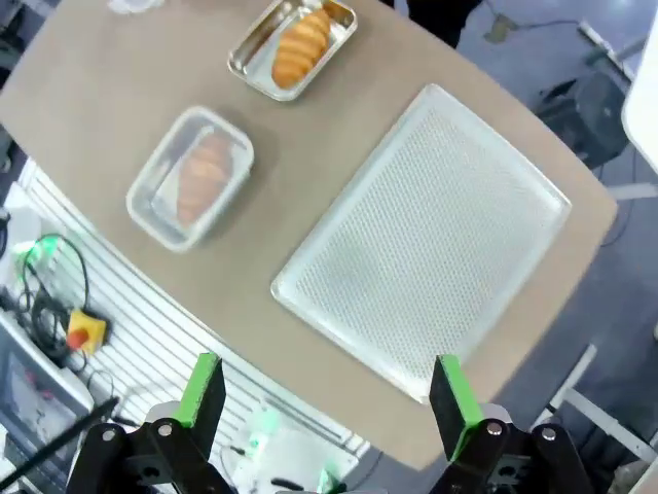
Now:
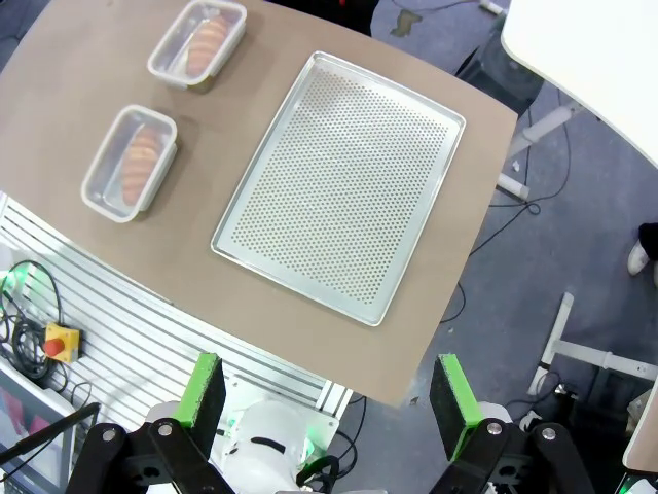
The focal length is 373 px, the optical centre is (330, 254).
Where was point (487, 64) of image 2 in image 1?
[583, 107]
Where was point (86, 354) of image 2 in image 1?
[110, 344]
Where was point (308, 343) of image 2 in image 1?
[354, 404]
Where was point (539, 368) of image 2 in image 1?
[545, 410]
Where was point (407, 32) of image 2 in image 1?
[501, 40]
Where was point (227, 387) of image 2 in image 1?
[255, 409]
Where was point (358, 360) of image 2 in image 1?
[398, 428]
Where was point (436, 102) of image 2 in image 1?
[545, 175]
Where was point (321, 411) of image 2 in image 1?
[343, 447]
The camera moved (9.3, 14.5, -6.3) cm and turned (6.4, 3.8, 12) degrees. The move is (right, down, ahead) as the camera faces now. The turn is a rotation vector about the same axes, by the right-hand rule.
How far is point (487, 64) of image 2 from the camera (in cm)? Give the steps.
In image 1: (583, 107)
Lens distortion: too large to triangulate
Estimated depth ~ 113.8 cm
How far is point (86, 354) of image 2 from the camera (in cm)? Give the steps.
In image 1: (110, 344)
Lens distortion: too large to triangulate
Estimated depth ~ 71.5 cm
